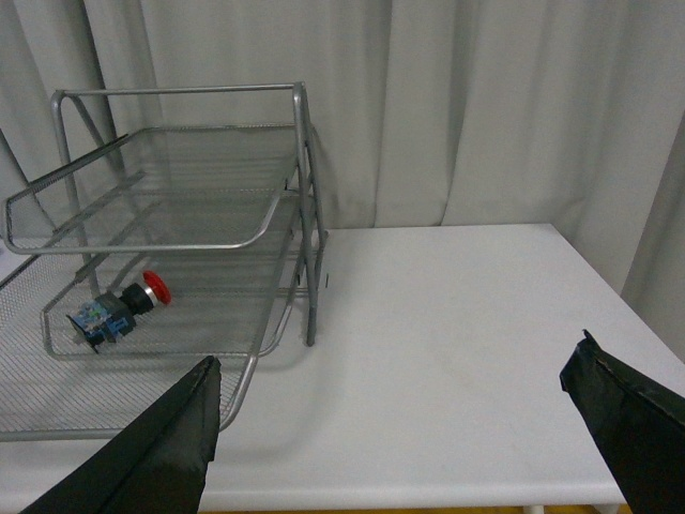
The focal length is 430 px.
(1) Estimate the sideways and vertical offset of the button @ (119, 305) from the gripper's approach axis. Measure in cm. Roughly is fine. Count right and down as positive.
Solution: -21, 15
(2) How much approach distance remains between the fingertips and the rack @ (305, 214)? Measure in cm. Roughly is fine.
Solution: 38
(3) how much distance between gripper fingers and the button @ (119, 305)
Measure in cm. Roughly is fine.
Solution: 34
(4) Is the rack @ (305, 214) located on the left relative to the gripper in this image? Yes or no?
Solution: yes
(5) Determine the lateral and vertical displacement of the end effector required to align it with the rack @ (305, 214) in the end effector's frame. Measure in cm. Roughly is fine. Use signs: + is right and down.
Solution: -5, 13
